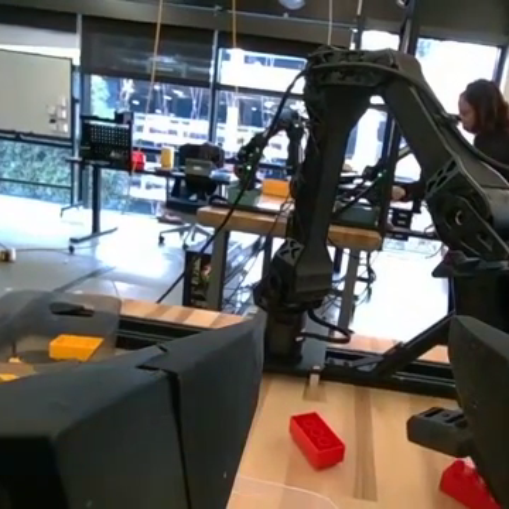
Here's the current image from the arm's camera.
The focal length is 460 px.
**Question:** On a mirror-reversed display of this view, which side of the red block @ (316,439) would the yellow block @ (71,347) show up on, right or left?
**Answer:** Right.

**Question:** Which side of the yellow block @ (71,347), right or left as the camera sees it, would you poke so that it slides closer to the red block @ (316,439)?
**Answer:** Left.

